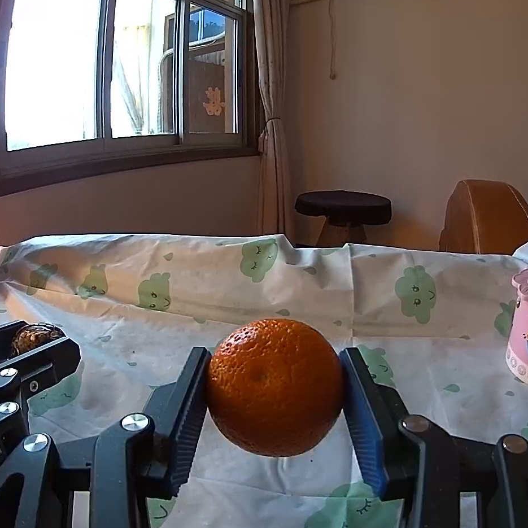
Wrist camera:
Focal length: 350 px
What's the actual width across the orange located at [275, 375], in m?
Around 0.042 m, I'd say.
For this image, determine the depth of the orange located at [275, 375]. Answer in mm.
I'd say 96 mm.
